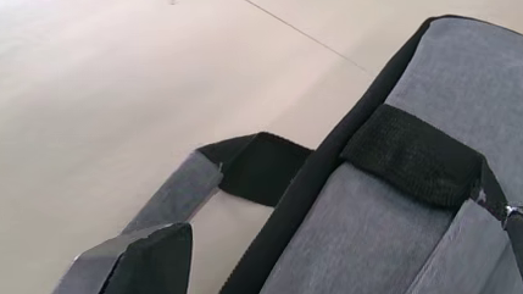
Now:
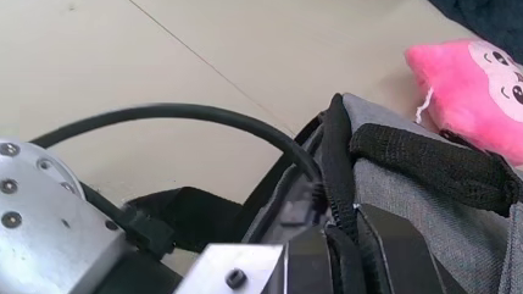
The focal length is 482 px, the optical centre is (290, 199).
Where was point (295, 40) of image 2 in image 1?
[415, 16]
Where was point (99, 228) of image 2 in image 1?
moved
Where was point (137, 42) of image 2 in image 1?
[245, 29]
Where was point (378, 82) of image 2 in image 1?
hidden
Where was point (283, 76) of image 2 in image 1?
hidden
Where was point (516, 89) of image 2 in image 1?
out of view
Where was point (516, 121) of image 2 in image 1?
out of view
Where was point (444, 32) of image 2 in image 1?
out of view
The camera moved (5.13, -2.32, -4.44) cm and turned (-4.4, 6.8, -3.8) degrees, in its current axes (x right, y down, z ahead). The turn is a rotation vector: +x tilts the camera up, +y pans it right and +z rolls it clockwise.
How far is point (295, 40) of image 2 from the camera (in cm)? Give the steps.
Same point in image 1: (415, 16)
Lens distortion: small
Corrected for the turn = (415, 16) rotated by (4.4, -6.8, 3.8) degrees = (372, -15)
Disparity in x = 372 - 295 = 77 px
Pixels from centre = 372 - 290 = 82 px
Depth = (focal length × move right - pixels from centre × move ahead) / disparity = (482 × 5.13 - 82 × (-4.44)) / 77 = (2472.66 - (-364.08)) / 77 = 2836.74 / 77 = 36.8 cm
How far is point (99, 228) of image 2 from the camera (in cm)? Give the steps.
Same point in image 1: it moved, so can't triangulate
Depth by eye ≈ 15.5 cm
